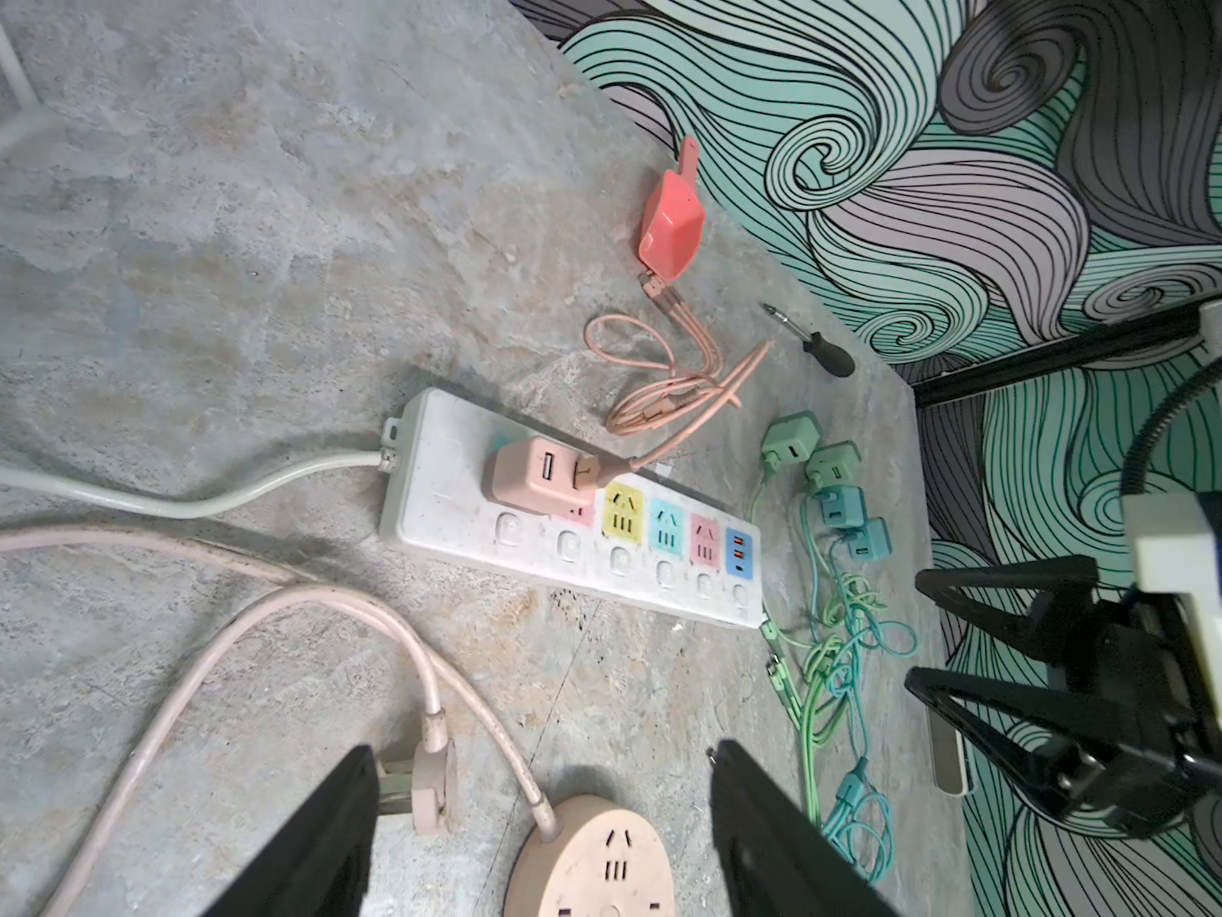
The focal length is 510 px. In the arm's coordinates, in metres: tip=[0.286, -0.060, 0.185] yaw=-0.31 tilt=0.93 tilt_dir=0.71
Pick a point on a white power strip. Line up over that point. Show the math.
White power strip: at (657, 552)
Where the gripper would land: (314, 688)
Error right in the picture ≈ 0.201 m
Error up in the picture ≈ 0.070 m
Picture right, in the arm's axes = (cos(yaw), sin(yaw)) = (cos(-0.31), sin(-0.31)) = (0.952, -0.305)
Picture up, in the arm's axes = (-sin(yaw), cos(yaw)) = (0.305, 0.952)
Move = error right × picture right + error up × picture up = 0.201 × (0.952, -0.305) + 0.070 × (0.305, 0.952) = (0.213, 0.005) m
Goal = tip + move = (0.286, -0.060) + (0.213, 0.005) = (0.499, -0.055) m
Length of the move = √(0.213² + 0.005²) = 0.213 m
Lined up before the move (within 0.02 m)? 0.213 ≥ 0.02, so no
